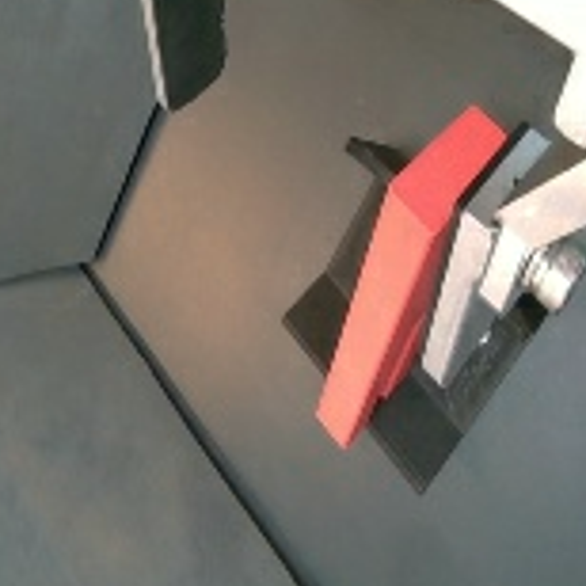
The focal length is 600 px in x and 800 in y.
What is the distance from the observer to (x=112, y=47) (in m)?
0.437

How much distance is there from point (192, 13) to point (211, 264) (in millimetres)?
307

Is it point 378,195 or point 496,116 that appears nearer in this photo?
point 496,116

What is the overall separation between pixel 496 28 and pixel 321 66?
112 millimetres

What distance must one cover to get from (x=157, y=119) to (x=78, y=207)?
87 millimetres

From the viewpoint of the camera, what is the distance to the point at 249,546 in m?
0.437

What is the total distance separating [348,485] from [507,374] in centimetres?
12.5

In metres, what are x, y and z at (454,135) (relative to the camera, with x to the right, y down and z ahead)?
(0.069, -0.050, 0.255)

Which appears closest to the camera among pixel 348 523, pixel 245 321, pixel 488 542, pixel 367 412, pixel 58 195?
pixel 367 412

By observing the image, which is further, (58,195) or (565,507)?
(58,195)

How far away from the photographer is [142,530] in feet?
1.434

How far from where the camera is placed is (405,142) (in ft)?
1.241

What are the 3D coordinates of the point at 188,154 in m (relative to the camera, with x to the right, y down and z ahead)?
(-0.081, -0.080, 0.457)

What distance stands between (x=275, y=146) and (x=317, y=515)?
0.201m

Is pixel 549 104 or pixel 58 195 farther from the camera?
pixel 58 195

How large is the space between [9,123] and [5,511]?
22.2 centimetres

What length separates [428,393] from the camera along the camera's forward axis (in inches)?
14.80

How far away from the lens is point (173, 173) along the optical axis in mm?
465

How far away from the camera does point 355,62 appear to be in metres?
0.389

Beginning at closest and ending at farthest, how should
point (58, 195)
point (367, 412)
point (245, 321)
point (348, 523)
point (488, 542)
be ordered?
1. point (367, 412)
2. point (488, 542)
3. point (348, 523)
4. point (245, 321)
5. point (58, 195)

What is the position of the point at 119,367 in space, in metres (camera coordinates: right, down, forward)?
(-0.142, 0.046, 0.483)

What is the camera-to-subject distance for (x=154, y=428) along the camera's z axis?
0.466 m

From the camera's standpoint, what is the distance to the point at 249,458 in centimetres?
45.3
